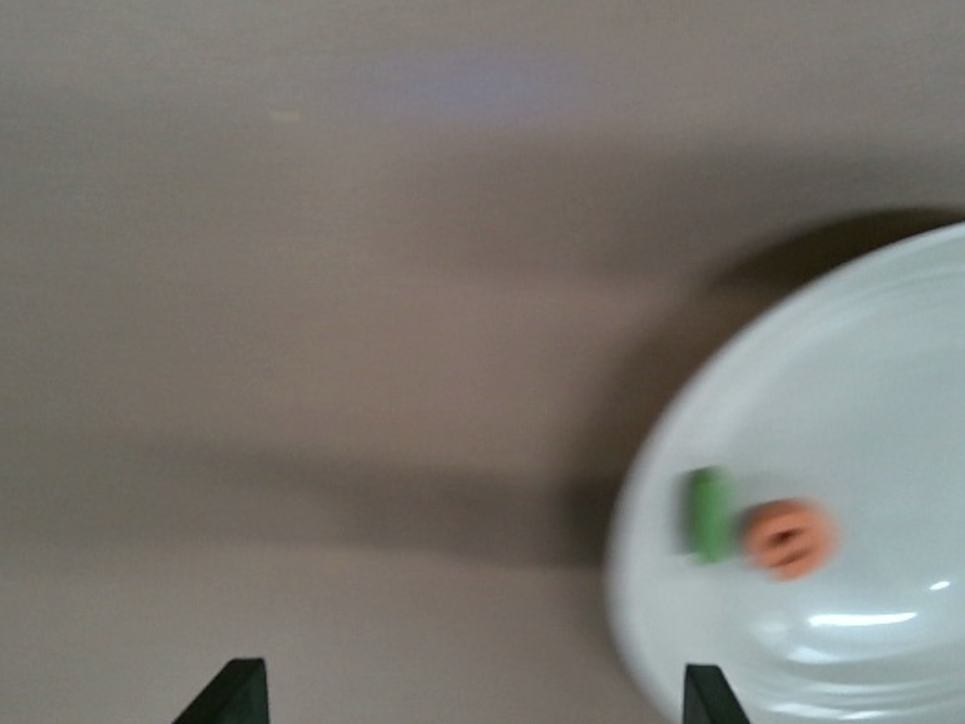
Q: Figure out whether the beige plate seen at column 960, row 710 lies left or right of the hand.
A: Right
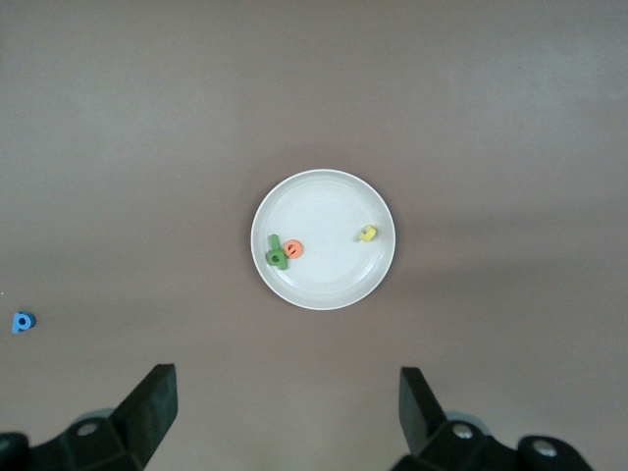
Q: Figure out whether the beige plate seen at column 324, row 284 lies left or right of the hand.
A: Right
